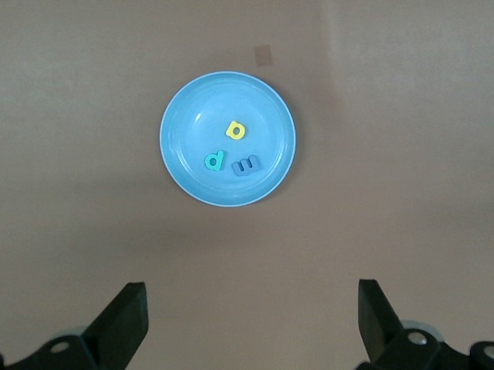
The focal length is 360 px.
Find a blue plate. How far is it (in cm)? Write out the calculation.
Pixel: (228, 138)
Endpoints: (160, 139), (295, 139)
Size in pixels = 295 − 160 = 135 px
Actual size ≈ 19.7 cm
Depth = focal length × actual size ÷ size in pixels = 360 × 19.7 ÷ 135 = 52.5 cm
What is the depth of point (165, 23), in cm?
52.5
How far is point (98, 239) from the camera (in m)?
0.566
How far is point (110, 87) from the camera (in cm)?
53.7
